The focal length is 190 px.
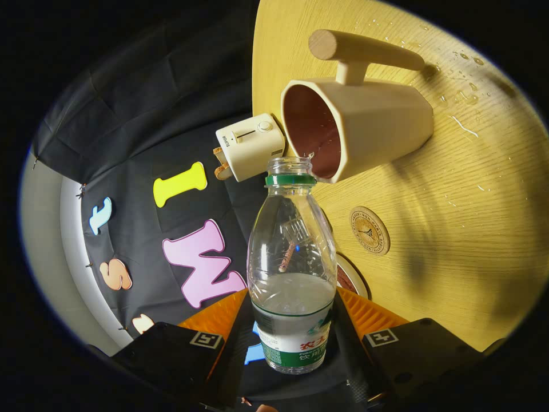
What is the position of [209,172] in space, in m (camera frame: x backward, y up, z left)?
(-0.784, 0.169, 0.289)

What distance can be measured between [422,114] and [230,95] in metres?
0.96

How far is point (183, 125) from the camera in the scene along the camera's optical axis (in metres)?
0.85

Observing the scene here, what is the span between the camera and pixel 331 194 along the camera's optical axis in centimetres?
38.9

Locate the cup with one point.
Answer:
[365,129]

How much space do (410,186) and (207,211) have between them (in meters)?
0.70

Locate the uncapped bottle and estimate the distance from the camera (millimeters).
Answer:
(291, 269), 101 millimeters

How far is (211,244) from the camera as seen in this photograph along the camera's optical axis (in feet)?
2.24

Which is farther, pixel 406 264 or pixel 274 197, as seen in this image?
pixel 406 264

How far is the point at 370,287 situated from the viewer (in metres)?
0.38

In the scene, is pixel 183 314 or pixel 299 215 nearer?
pixel 299 215

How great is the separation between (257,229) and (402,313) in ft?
1.35

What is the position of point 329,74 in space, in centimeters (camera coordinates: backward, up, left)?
(-20.5, 22.8, -7.2)

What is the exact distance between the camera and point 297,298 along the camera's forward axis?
3.81 inches

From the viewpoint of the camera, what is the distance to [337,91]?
8.7 centimetres

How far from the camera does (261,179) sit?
2.466 ft

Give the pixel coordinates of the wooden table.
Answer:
(468, 240)

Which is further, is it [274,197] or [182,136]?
[182,136]

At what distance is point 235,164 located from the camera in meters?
0.44

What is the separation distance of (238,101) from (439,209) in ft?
3.35
